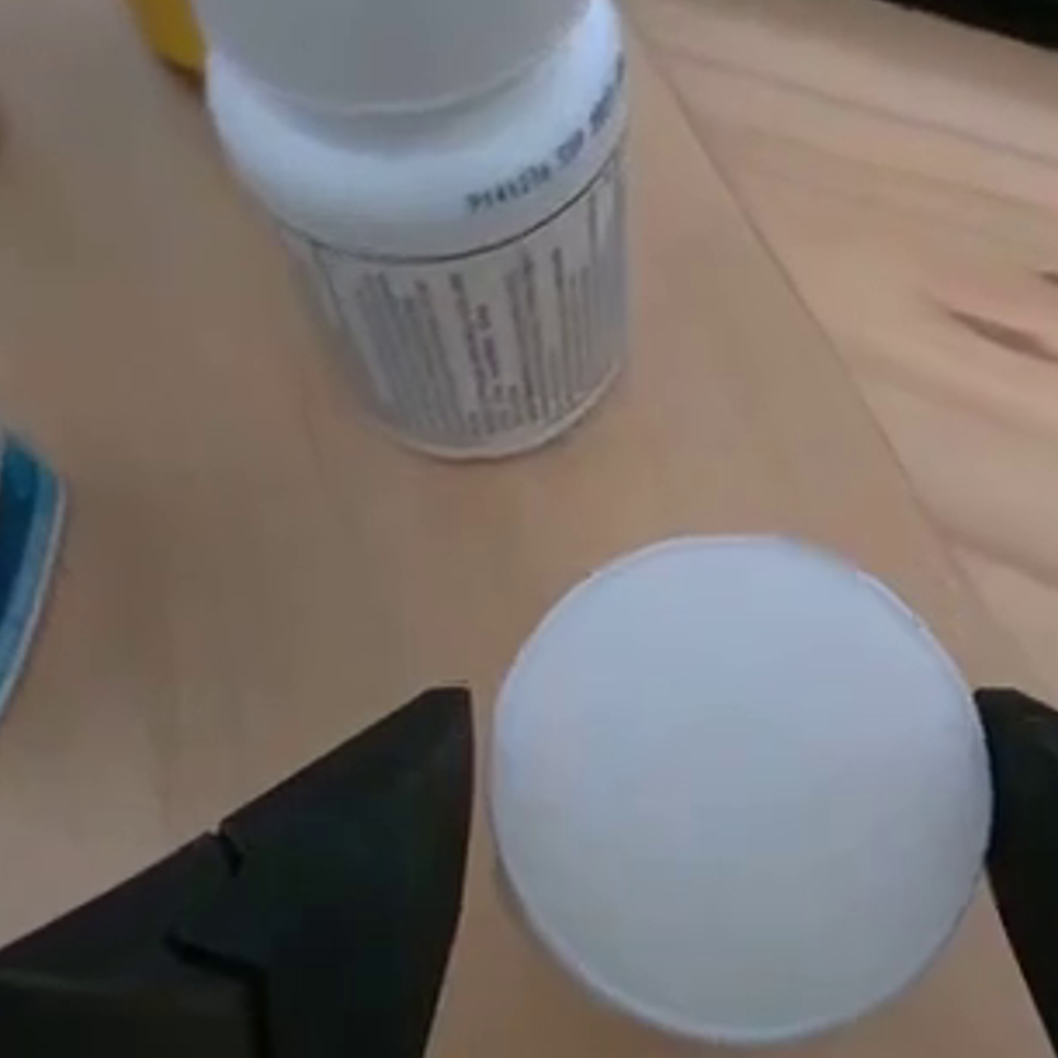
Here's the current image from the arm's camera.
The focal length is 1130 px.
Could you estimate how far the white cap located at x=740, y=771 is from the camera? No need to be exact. The range from the camera to the white cap located at x=740, y=771 is 10 cm.
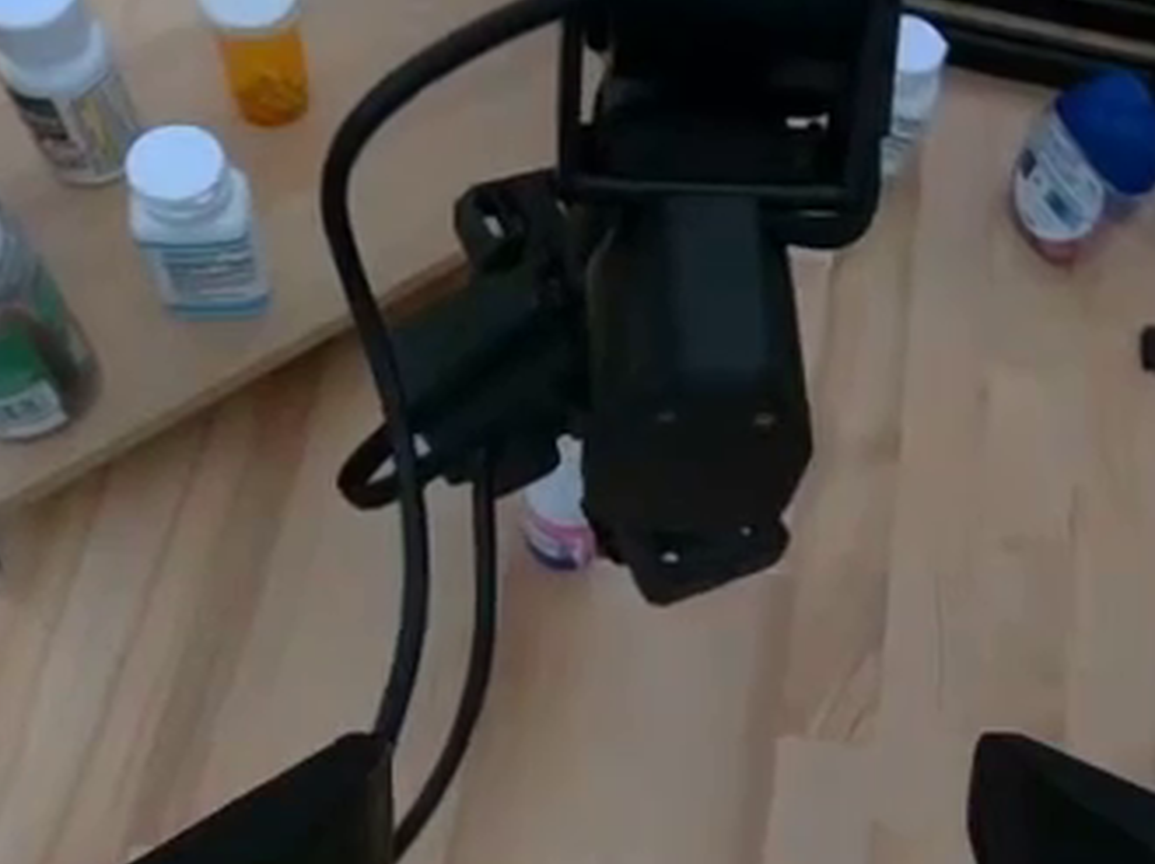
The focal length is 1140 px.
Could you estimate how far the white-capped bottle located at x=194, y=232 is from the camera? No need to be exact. The range from the camera to the white-capped bottle located at x=194, y=232 is 47 cm.
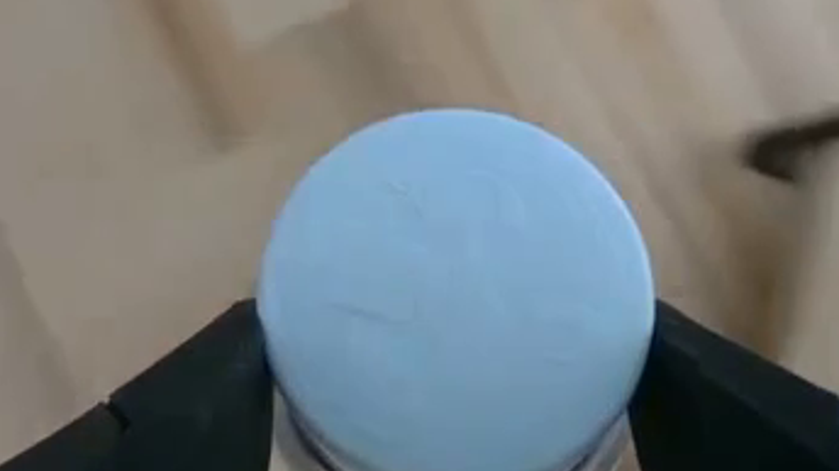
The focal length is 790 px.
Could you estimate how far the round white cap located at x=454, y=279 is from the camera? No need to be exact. The range from the camera to the round white cap located at x=454, y=279 is 10 cm.
